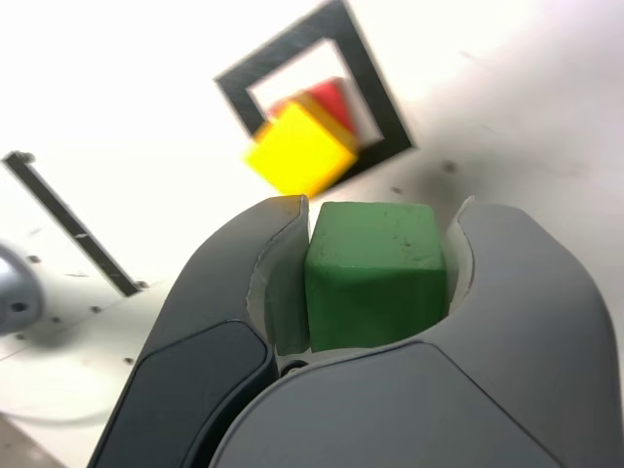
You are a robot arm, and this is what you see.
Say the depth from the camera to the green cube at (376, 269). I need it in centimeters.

~10.3 cm

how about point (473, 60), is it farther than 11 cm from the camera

yes

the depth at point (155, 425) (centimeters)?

~6.0 cm

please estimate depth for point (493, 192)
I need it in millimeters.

~262 mm

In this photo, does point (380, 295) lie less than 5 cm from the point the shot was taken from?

no

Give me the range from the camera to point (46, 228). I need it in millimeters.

~326 mm

